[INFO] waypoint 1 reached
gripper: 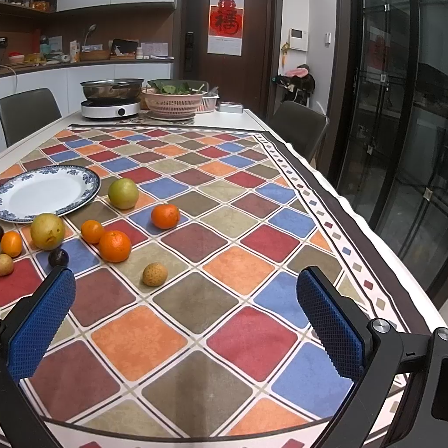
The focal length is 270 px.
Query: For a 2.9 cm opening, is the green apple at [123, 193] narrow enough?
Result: No
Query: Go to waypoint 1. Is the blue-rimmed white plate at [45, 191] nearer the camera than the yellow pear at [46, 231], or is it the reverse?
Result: yellow pear
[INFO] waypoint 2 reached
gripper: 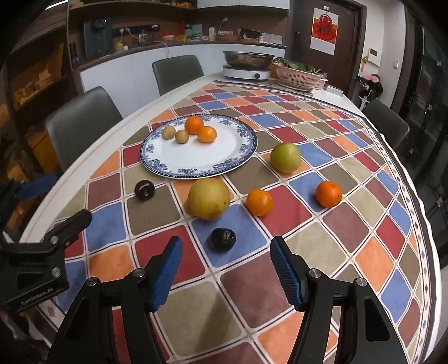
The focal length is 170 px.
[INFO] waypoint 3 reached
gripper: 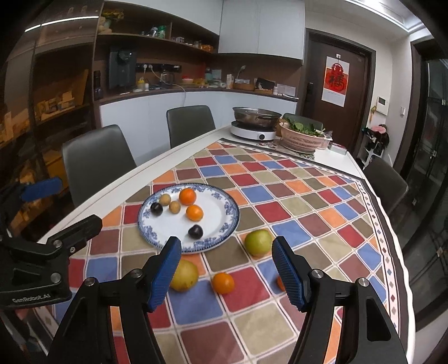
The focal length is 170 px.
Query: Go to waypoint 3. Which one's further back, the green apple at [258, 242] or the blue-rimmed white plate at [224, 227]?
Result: blue-rimmed white plate
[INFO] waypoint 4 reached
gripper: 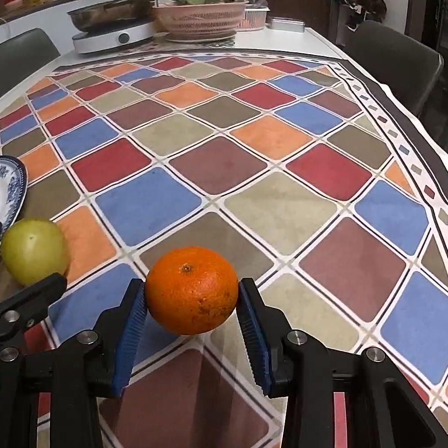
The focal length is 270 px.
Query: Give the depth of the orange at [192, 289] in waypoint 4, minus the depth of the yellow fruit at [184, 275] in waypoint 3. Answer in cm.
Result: -10.8
